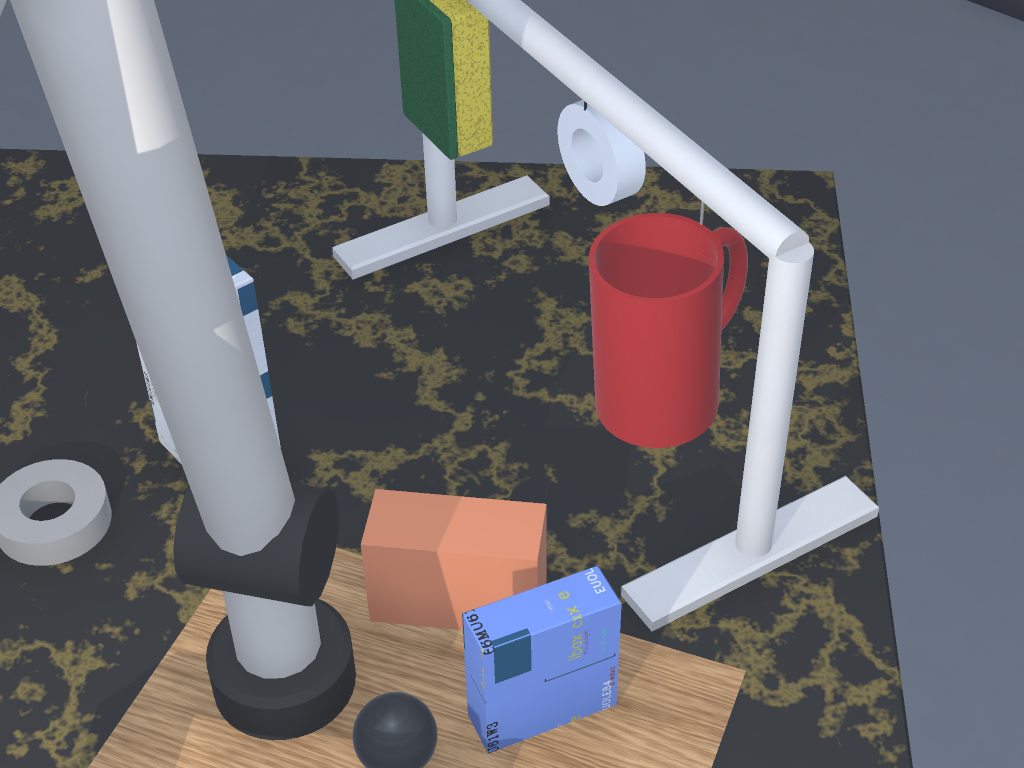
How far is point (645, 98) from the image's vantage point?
283.9 cm

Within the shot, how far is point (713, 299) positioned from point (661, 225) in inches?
2.22

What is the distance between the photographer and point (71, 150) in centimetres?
55.2

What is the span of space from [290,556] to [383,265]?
40.3 centimetres

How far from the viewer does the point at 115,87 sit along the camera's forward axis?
52.3cm

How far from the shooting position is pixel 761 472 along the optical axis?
0.85 m

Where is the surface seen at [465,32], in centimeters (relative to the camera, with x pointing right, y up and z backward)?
(-2.8, 20.9, -95.1)

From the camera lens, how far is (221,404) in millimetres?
658

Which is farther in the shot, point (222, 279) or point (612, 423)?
point (612, 423)

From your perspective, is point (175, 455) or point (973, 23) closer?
point (175, 455)

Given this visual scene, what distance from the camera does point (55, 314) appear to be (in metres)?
1.08

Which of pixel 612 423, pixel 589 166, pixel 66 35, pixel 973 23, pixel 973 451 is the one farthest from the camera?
pixel 973 23

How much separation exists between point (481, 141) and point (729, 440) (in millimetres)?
244

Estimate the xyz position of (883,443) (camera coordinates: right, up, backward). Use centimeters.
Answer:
(51.2, -8.2, -219.9)

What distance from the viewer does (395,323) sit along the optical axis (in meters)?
1.07

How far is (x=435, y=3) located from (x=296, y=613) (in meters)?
0.38

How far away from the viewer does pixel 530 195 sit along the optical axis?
1.15 m
